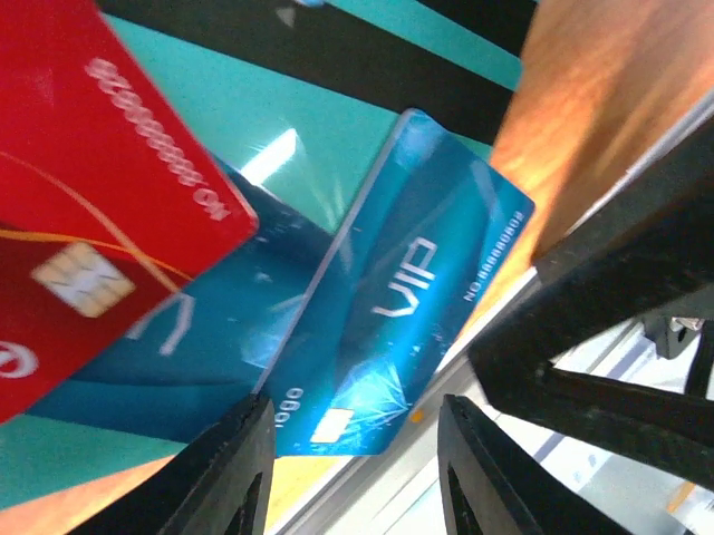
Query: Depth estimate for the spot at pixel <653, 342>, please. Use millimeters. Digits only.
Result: 197
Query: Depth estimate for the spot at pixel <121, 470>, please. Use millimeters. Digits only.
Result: 88
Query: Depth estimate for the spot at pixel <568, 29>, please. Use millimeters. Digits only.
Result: 101
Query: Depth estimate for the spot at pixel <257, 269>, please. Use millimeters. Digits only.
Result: 82
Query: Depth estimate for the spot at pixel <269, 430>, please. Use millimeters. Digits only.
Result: 98
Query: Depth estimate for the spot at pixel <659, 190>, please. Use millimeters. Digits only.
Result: 108
